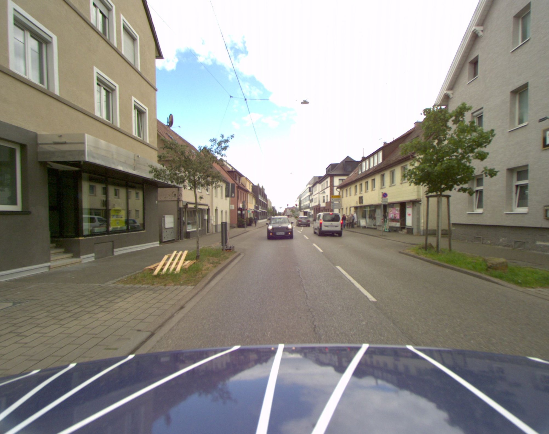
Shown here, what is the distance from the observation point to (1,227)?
5852 mm

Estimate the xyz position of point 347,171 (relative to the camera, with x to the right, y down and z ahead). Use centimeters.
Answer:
(1408, -865, 4739)

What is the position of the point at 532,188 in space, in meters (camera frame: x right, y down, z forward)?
(9.64, -1.05, 9.01)

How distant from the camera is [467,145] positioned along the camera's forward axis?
824 centimetres

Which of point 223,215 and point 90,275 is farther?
point 223,215

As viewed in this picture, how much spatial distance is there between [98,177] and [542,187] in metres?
15.6

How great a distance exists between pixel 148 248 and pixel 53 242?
413 cm

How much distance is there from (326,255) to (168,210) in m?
10.5

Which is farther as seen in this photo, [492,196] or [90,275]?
[492,196]

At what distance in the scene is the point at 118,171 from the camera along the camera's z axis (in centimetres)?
794

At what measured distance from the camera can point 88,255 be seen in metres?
8.29

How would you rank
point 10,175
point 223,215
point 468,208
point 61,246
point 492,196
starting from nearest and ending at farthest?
1. point 10,175
2. point 61,246
3. point 492,196
4. point 468,208
5. point 223,215

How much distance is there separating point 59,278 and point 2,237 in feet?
5.01

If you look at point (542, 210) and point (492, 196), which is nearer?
point (542, 210)

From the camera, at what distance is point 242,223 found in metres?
33.9

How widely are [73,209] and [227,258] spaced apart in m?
5.84

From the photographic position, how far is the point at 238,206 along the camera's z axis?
1313 inches

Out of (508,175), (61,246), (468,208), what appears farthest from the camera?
(468,208)

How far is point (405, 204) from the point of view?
2030 centimetres

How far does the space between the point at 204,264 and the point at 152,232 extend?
539 cm

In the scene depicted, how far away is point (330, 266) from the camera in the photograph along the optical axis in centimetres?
787

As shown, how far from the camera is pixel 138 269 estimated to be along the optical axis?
7840 mm

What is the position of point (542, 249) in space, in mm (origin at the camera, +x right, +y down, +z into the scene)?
(9812, 1169, 8809)
